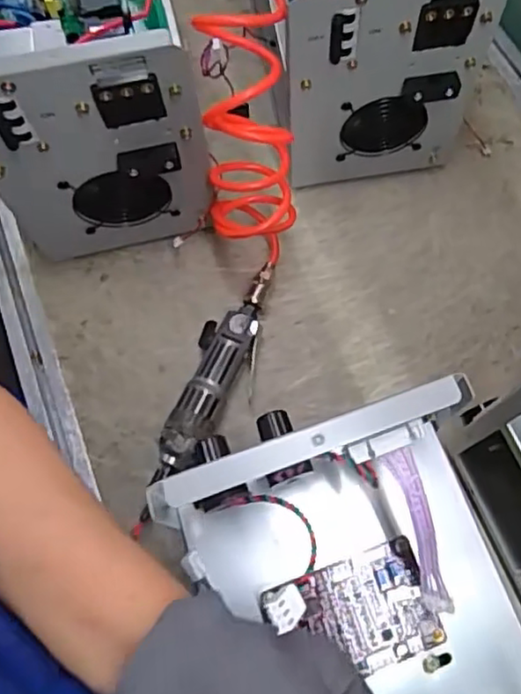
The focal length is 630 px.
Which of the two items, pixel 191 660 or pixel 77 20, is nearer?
pixel 191 660

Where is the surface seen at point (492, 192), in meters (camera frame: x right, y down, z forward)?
(0.267, -0.178, 0.690)

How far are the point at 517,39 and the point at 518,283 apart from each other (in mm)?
337

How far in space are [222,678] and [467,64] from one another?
49.6 cm

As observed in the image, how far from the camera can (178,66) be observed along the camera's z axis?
17.27 inches

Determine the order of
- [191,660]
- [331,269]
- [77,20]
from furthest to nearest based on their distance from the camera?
1. [331,269]
2. [77,20]
3. [191,660]

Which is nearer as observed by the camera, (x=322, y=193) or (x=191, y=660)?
(x=191, y=660)

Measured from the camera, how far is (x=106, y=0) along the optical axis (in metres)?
0.519

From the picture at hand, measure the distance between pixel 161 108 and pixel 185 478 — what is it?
29.4 cm

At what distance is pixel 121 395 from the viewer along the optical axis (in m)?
0.630

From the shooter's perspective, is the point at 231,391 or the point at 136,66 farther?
the point at 231,391

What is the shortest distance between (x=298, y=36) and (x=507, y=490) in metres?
0.440

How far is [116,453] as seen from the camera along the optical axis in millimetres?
621

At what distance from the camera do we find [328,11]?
0.448 meters

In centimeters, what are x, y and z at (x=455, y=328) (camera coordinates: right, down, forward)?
(20.3, -2.0, 64.5)

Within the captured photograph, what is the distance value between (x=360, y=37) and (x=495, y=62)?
0.351m

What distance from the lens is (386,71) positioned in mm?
519

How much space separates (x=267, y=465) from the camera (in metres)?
0.329

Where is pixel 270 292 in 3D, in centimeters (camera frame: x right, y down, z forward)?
(1.1, -5.9, 65.7)

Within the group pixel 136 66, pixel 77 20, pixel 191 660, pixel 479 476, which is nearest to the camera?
pixel 191 660

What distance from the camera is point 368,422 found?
1.099ft

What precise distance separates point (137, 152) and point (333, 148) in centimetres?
20.7

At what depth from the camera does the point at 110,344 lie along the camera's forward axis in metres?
0.650
